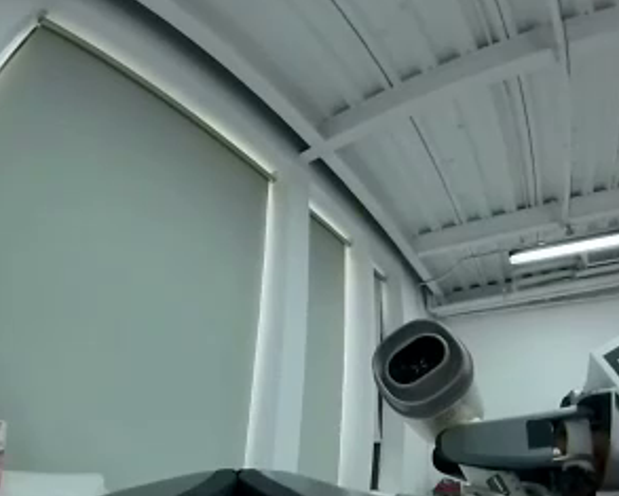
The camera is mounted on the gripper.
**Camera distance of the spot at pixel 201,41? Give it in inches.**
54.9

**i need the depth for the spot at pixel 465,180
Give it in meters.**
2.546

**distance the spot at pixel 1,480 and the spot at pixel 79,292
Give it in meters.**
0.638

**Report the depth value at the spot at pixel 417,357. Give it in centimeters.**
21.0

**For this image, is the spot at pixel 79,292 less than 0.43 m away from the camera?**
No

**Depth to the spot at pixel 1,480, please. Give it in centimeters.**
38.1

